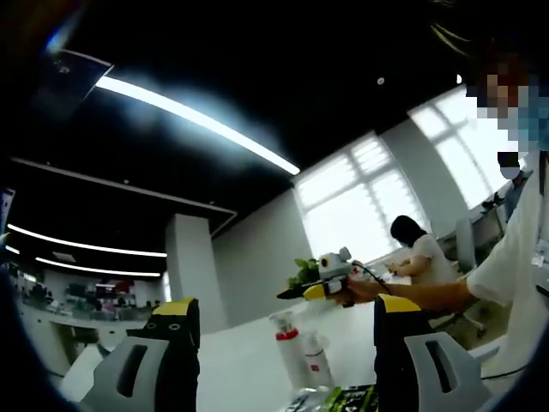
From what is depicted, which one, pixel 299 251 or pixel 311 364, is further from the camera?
pixel 299 251

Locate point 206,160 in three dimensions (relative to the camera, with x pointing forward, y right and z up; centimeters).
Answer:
(252.5, -118.6, 86.8)

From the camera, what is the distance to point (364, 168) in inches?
96.11

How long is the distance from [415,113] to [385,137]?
0.733 metres

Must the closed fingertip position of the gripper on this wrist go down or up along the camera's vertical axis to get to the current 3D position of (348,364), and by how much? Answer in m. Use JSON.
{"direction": "down", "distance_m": 0.253}

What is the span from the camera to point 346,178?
2614 mm

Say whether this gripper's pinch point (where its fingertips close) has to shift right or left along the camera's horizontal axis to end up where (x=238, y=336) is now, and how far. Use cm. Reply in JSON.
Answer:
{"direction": "left", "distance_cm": 22.6}

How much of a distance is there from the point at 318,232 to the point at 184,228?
2474 mm

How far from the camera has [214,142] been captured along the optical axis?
229.0cm

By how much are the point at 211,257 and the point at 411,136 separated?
13.293ft

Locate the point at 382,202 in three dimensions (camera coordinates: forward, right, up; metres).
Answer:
(2.229, 1.353, 0.198)

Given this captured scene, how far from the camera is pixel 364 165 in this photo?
2.449 meters

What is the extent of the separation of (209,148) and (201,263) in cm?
205.3

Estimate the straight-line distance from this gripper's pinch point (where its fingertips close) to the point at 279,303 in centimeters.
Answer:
307.1

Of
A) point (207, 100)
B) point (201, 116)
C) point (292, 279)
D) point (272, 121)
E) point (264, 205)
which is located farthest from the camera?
point (264, 205)

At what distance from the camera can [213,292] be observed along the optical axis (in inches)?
117.06

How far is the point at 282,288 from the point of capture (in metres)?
2.872

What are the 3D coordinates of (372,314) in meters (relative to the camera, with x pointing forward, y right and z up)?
(0.548, 0.333, -0.365)

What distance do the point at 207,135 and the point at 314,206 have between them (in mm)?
1946

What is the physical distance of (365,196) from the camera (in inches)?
93.88

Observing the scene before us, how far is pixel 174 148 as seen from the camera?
2.122 meters

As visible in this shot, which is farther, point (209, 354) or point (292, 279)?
point (292, 279)

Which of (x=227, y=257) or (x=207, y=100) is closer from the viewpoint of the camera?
(x=207, y=100)

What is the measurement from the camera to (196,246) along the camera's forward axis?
3.175m

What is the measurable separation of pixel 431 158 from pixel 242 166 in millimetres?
2913

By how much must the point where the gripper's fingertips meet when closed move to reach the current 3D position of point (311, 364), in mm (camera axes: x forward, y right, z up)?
(110, 52, -204)

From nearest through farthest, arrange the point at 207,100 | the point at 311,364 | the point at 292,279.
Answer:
1. the point at 311,364
2. the point at 292,279
3. the point at 207,100
